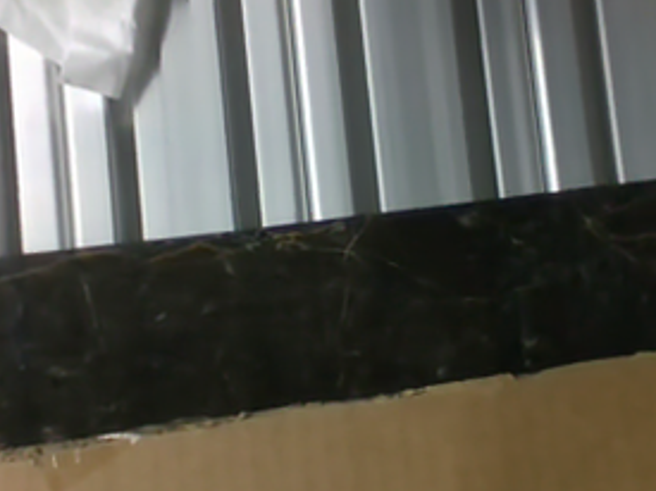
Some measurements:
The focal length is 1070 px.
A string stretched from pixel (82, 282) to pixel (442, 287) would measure twelve centimetres.
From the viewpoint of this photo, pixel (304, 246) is thirty-five centimetres away.
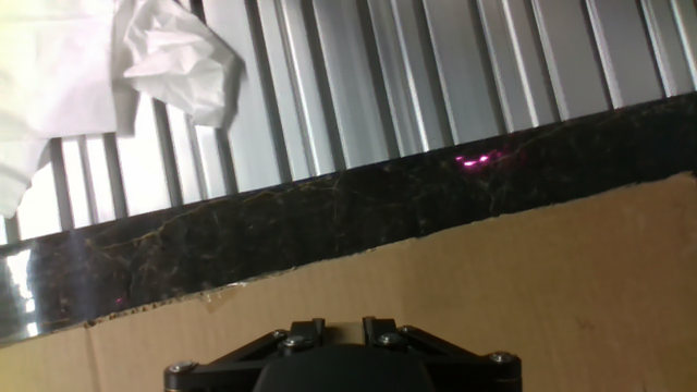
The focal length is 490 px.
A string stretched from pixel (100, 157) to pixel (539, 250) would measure thirty-one centimetres.
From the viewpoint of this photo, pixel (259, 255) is thirty-four centimetres away.
